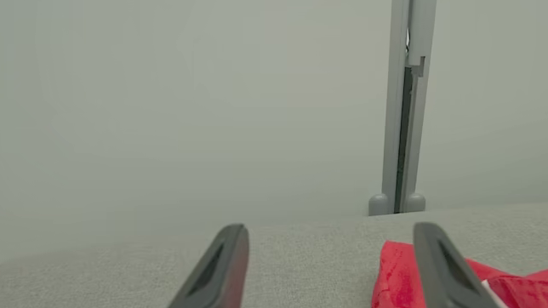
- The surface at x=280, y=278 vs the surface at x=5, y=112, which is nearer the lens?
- The surface at x=280, y=278
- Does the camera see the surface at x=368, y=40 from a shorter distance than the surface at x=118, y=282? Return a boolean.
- False
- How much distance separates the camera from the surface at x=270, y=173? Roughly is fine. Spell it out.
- Seventy-nine centimetres
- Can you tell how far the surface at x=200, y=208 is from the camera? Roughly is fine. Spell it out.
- Eighty-one centimetres
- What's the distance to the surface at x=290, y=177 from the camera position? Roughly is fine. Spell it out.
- Seventy-nine centimetres
